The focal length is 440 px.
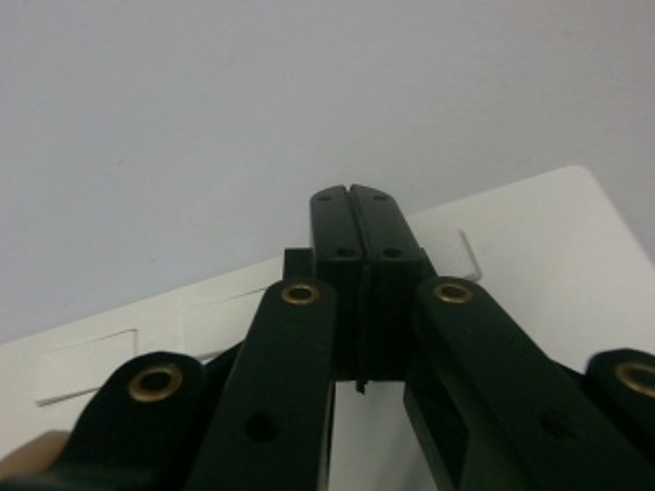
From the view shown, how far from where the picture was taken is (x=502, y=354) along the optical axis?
0.063 meters

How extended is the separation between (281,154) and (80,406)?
104 millimetres

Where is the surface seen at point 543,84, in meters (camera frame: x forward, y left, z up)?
(0.152, -0.073, 0.055)

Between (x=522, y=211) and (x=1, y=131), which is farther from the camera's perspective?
(x=1, y=131)

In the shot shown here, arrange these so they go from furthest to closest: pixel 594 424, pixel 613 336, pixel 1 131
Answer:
pixel 1 131 → pixel 613 336 → pixel 594 424

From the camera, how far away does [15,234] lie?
182 millimetres

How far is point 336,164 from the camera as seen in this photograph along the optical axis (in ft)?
0.517

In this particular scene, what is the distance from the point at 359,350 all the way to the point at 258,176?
0.095 m

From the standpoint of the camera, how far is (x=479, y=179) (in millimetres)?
141

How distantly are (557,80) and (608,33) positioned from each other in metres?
0.027

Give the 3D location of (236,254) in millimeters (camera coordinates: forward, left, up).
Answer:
(150, 31, -3)

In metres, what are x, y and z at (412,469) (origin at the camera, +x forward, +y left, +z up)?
(0.091, -0.017, -0.046)

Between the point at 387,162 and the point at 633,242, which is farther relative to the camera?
the point at 387,162

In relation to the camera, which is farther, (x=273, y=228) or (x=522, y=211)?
(x=273, y=228)

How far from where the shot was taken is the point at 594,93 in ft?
0.478

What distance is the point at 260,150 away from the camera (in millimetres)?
170

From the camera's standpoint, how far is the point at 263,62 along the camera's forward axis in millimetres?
193

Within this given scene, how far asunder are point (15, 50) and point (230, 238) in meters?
0.213

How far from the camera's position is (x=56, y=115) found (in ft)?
0.698

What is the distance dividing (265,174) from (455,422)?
0.115 metres

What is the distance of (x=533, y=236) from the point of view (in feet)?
0.341

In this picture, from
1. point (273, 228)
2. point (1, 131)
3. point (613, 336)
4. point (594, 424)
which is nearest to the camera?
point (594, 424)

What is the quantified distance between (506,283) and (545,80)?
0.091 m
